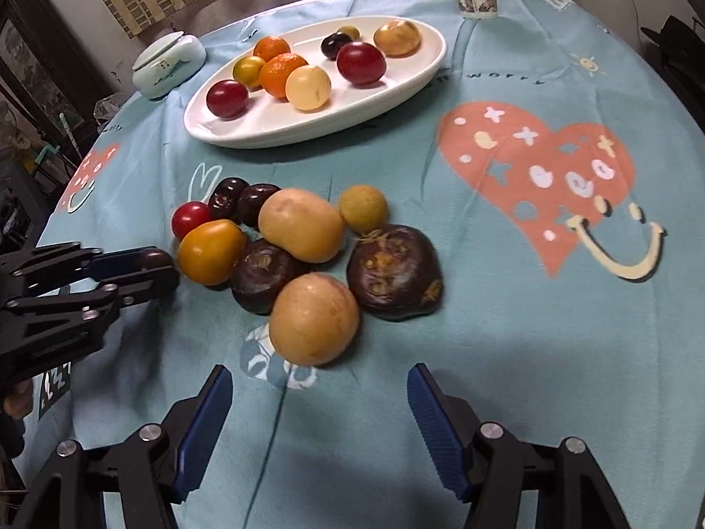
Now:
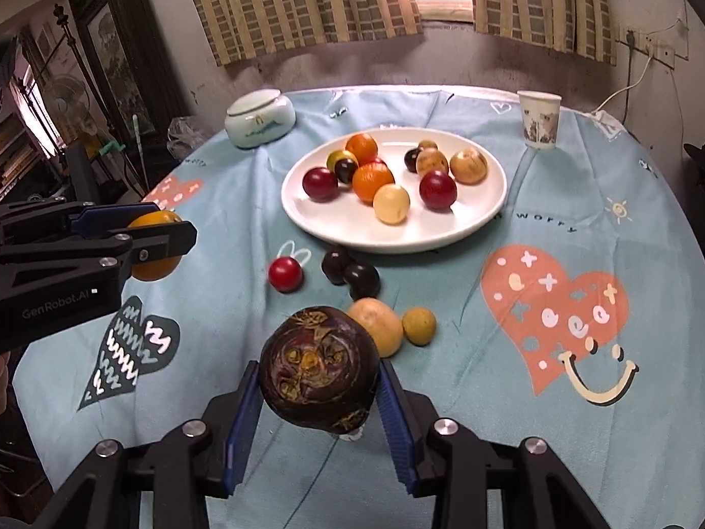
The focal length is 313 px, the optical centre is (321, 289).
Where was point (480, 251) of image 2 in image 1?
[429, 115]
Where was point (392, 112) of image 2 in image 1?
[308, 20]
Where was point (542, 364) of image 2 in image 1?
[549, 235]
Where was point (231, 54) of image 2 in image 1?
[140, 23]
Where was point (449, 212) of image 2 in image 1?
[380, 85]
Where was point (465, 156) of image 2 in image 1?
[390, 27]
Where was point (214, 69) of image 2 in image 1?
[128, 42]
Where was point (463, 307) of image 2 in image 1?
[422, 178]
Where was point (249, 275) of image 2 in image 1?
[160, 216]
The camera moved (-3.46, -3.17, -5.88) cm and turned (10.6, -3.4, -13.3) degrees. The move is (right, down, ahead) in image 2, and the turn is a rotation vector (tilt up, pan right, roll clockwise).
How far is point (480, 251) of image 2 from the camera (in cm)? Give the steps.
Same point in image 1: (429, 115)
Lens distortion: too large to triangulate
Depth ≈ 26.1 cm
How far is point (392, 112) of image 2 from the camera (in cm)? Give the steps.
Same point in image 1: (308, 20)
Lens distortion: too large to triangulate
Depth ≈ 49.3 cm
